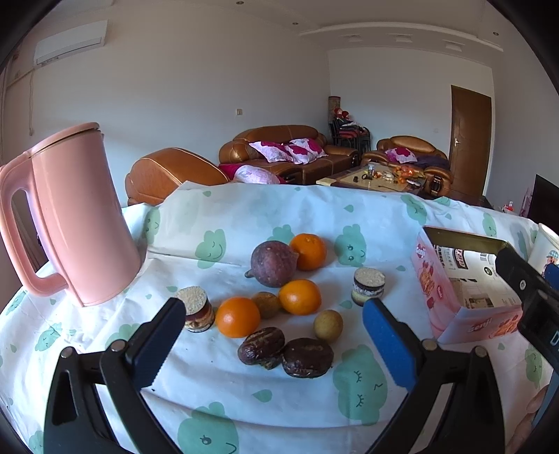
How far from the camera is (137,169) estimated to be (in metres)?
1.234

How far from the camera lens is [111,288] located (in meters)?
0.212

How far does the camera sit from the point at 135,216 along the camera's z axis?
0.340m

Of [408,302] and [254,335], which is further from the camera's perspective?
[408,302]

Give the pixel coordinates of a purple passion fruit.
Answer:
[273, 264]

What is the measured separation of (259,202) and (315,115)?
4.176 meters

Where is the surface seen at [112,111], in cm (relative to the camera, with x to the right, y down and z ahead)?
(-155.9, -123.7, 134.2)

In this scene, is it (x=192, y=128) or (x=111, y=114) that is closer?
(x=111, y=114)

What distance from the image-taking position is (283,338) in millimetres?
150

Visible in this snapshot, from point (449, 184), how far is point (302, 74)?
10.258ft

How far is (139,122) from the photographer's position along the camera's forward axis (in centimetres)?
161.6

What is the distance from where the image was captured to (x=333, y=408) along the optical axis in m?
0.113

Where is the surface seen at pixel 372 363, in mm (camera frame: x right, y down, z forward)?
(81, 102, 140)

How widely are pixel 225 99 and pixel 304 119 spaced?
5.658 feet

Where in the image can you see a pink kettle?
(75, 217)

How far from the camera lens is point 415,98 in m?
2.724

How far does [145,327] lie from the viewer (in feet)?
0.234

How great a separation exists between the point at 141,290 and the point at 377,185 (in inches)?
69.16

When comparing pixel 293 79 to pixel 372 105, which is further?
pixel 372 105
